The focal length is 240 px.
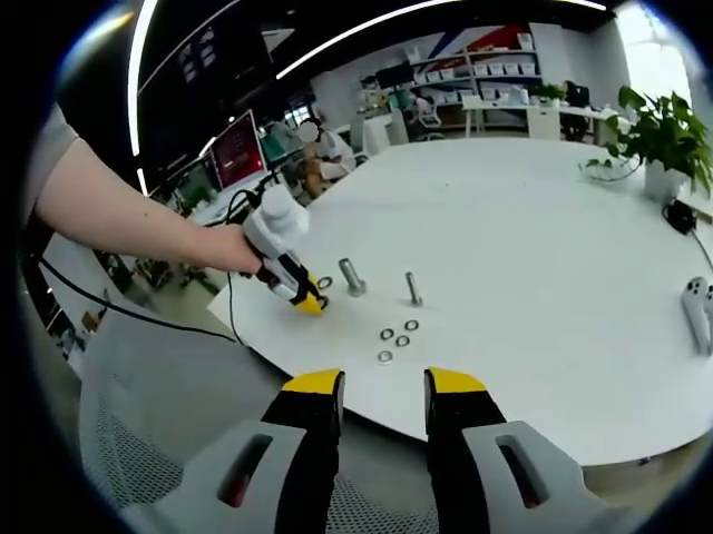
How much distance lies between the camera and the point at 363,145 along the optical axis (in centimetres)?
235.9

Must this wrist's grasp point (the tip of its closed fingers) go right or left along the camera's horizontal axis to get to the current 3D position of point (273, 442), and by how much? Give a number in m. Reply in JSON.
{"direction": "left", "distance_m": 0.041}

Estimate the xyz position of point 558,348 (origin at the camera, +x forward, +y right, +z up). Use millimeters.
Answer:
(207, 224, -99)

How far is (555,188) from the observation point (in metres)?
0.453

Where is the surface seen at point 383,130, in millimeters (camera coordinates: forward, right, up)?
(3346, 161, 2208)

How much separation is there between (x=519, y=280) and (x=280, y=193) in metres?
0.349

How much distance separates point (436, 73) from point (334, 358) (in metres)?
5.840

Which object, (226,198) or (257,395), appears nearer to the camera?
(257,395)

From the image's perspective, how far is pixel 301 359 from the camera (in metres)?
0.323

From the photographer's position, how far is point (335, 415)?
7.8 cm

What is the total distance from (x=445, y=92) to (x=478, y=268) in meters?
5.537

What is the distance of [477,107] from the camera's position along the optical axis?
2.104 meters

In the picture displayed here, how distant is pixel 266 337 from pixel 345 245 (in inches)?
10.43

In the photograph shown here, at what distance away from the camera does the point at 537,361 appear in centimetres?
21.0

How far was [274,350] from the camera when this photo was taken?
35.1cm

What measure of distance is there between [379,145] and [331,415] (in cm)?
379.0

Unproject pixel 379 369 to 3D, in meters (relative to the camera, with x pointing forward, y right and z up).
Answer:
(0.278, 0.007, -0.129)

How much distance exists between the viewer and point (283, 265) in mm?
320

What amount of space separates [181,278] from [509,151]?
4530mm

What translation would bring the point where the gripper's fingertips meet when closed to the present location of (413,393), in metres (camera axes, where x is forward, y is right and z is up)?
(0.112, 0.035, -0.089)

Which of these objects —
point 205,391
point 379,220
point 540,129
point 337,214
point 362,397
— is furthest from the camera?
point 540,129

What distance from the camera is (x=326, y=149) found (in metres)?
2.092

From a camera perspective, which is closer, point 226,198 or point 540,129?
point 226,198

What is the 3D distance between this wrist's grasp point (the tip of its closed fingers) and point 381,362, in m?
0.171

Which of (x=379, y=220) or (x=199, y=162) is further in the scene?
(x=199, y=162)

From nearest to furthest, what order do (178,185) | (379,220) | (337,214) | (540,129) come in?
(379,220), (337,214), (540,129), (178,185)

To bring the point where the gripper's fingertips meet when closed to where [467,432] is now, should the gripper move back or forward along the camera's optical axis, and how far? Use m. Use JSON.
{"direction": "back", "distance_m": 0.072}
